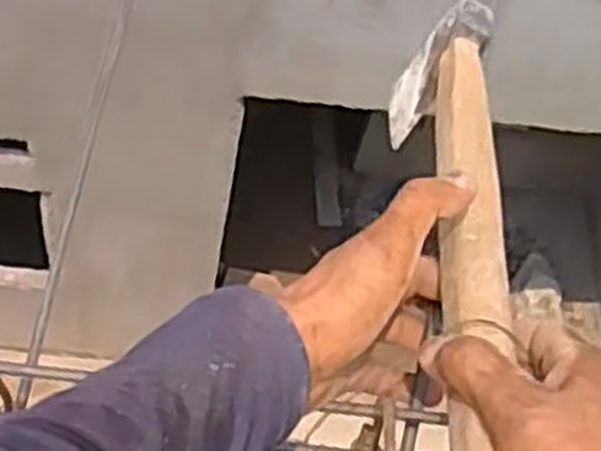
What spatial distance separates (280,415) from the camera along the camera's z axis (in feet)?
1.401

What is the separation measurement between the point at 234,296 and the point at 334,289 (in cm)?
5.0

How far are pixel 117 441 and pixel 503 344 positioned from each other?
0.644 ft

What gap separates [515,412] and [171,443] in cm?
14.4

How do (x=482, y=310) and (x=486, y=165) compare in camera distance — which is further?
(x=486, y=165)

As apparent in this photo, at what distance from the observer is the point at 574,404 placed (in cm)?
41.5

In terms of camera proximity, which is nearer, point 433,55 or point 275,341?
point 275,341

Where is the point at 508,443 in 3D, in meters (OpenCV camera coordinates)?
(0.084, 0.088, 0.411)

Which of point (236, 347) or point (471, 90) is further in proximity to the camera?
point (471, 90)

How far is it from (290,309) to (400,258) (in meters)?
0.055

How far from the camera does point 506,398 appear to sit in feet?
1.372

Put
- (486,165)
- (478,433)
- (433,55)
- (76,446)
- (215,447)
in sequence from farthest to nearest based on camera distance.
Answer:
1. (433,55)
2. (486,165)
3. (478,433)
4. (215,447)
5. (76,446)

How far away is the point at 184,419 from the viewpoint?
377mm

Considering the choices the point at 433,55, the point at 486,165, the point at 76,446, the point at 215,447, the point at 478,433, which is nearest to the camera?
the point at 76,446

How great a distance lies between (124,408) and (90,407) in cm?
1.3

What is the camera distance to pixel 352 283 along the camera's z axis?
17.68 inches

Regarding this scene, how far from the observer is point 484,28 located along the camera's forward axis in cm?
60.1

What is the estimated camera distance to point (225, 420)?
396 mm

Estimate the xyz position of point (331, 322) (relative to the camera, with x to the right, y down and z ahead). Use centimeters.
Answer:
(1.3, 4.4, 44.5)

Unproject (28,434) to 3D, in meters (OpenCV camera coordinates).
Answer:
(-0.095, 0.073, 0.333)

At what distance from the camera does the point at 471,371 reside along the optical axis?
428mm

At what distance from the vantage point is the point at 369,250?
45.5 cm
